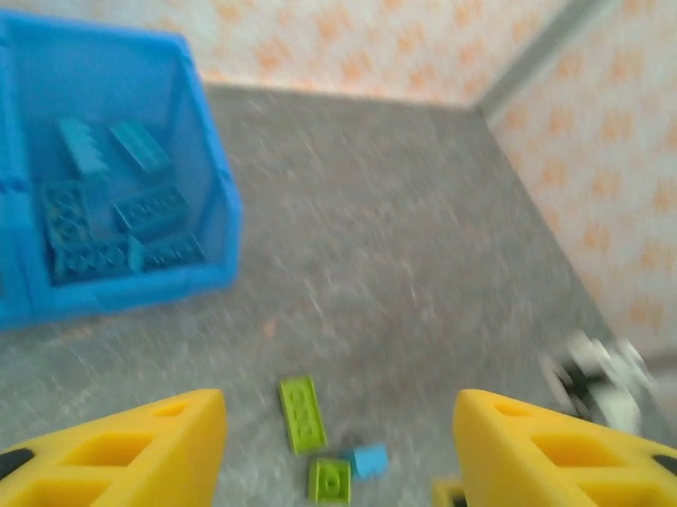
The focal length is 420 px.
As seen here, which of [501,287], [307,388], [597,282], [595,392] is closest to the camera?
[595,392]

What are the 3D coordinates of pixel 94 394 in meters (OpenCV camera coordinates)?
(-0.191, 0.112, 0.329)

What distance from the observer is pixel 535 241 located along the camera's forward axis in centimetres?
69.8

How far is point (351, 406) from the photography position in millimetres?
418

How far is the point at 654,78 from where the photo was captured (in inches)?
24.60

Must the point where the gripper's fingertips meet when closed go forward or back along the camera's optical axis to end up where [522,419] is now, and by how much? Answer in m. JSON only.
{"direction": "back", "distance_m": 0.019}

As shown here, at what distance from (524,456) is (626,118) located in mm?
784

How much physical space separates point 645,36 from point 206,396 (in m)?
0.823

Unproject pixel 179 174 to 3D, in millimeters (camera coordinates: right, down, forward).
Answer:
(-165, -85, 444)

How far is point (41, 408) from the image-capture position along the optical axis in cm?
31.1

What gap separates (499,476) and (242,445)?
33.2cm

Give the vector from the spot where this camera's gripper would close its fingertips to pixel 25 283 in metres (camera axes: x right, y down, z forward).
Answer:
(-0.210, -0.015, 0.186)

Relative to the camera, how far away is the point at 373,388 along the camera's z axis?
1.435 ft

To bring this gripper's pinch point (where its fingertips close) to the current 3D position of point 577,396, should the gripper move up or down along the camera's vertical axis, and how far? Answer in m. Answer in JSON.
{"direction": "down", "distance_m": 0.046}

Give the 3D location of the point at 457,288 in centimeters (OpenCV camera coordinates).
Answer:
(16.8, 4.7, 56.3)

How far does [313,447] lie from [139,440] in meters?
0.333

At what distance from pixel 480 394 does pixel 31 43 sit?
0.440 metres

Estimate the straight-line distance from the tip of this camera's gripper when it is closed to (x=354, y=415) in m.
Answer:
0.345

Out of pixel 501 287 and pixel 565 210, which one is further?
pixel 565 210

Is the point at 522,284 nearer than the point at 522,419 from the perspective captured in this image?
No

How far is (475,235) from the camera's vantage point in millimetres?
635

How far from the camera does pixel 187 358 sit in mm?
372

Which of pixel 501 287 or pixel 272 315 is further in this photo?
pixel 501 287

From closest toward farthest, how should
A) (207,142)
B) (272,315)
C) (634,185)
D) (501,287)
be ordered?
(207,142) < (272,315) < (501,287) < (634,185)

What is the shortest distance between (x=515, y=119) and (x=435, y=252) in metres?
0.429

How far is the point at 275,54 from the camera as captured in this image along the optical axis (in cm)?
58.0

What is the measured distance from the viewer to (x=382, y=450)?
14.79 inches
